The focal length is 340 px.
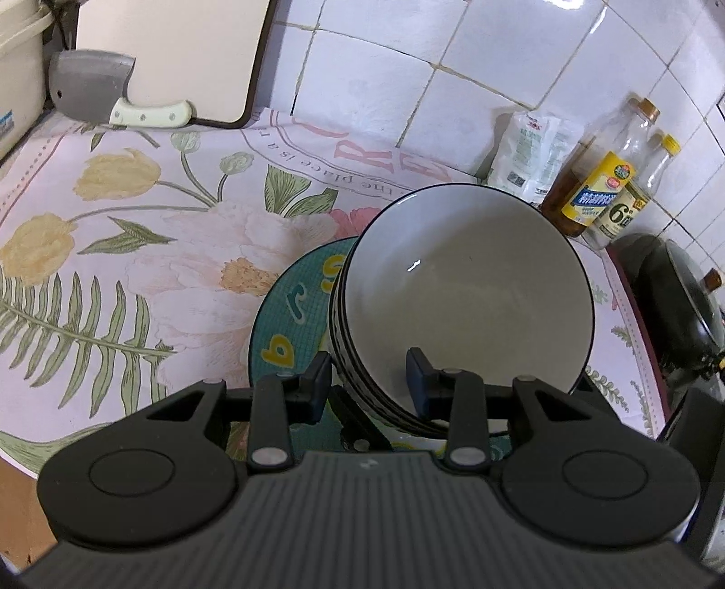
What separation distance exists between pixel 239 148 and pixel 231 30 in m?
0.139

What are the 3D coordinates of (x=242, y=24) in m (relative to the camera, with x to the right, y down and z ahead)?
(-0.129, -0.269, 0.261)

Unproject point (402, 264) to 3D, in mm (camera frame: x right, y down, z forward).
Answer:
(19, -8, 169)

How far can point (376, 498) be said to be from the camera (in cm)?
5.1

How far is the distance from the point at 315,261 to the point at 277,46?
295 millimetres

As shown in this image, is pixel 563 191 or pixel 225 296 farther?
pixel 563 191

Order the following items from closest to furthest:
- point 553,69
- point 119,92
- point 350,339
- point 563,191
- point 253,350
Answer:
point 350,339 < point 253,350 < point 119,92 < point 553,69 < point 563,191

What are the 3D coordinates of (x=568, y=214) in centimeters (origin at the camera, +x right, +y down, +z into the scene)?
(31.1, -10.2, 44.4)

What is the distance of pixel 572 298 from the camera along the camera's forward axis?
146 millimetres

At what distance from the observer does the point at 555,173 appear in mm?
417

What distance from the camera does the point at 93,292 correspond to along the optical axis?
0.653 ft

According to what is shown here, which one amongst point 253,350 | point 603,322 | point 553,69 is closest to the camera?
point 253,350

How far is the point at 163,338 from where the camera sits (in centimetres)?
20.4

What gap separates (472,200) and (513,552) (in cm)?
15.4

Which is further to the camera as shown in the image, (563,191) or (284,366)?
(563,191)

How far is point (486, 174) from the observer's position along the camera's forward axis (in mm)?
470

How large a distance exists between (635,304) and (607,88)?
1.190 feet

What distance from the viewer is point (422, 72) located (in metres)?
0.354

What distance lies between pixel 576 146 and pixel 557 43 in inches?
6.73

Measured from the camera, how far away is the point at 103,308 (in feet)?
0.645

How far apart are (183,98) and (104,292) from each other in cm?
24.8

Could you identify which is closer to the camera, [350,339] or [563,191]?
[350,339]

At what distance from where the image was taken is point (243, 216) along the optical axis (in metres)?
0.287
